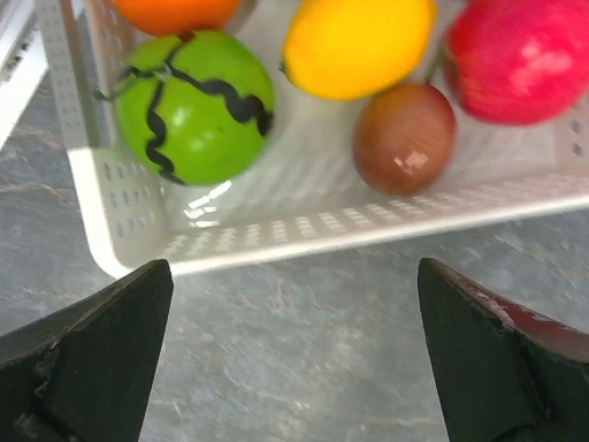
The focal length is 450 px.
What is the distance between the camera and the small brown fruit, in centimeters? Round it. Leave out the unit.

24

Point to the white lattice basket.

(384, 229)

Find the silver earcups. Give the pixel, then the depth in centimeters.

Not found

